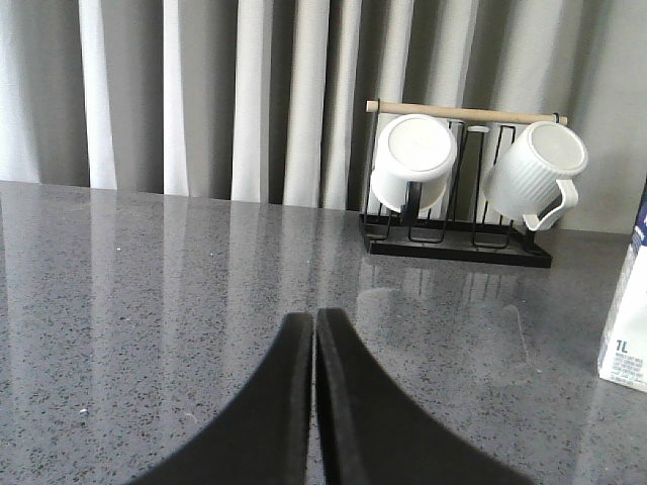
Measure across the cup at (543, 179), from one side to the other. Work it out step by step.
True span ≈ 9.6 cm
Edge pixels: (509, 149), (573, 205)
Apparent span = √((573 - 509)² + (205 - 149)²) = 85 px
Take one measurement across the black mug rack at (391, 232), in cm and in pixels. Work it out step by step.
True span ≈ 18.6 cm
Edge pixels: (453, 259), (465, 109)
Apparent span = √((465 - 453)² + (259 - 109)²) = 150 px
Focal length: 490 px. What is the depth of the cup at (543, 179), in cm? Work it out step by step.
Depth = focal length · true span / apparent span = 490 · 9.6 / 85 = 55.3 cm
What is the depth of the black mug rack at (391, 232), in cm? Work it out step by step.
Depth = focal length · true span / apparent span = 490 · 18.6 / 150 = 60.8 cm
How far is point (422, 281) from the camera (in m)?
0.537
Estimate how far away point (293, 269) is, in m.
0.539
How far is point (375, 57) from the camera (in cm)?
74.8
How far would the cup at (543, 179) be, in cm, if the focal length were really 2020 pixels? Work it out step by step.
Depth = focal length · true span / apparent span = 2020 · 9.6 / 85 = 228.1 cm
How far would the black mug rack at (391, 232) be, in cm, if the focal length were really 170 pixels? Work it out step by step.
Depth = focal length · true span / apparent span = 170 · 18.6 / 150 = 21.1 cm
